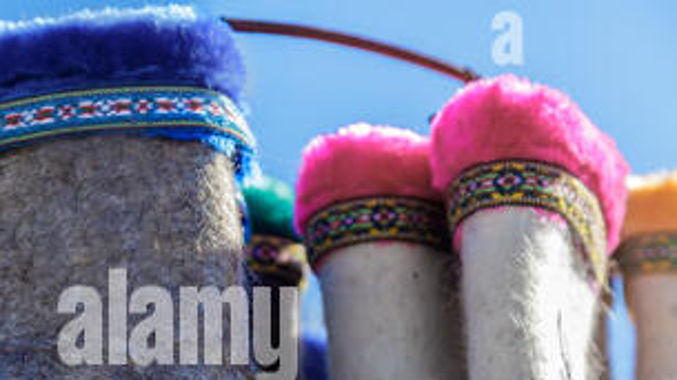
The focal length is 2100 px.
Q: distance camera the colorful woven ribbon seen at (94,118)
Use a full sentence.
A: In camera coordinates, the colorful woven ribbon seen at (94,118) has a depth of 908 millimeters.
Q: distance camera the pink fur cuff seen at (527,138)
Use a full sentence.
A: In camera coordinates, the pink fur cuff seen at (527,138) has a depth of 935 millimeters.
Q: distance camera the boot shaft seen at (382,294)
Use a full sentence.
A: In camera coordinates, the boot shaft seen at (382,294) has a depth of 980 millimeters.
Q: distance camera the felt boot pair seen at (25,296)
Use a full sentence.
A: In camera coordinates, the felt boot pair seen at (25,296) has a depth of 892 millimeters.
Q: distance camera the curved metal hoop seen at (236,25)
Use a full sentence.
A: In camera coordinates, the curved metal hoop seen at (236,25) has a depth of 1028 millimeters.
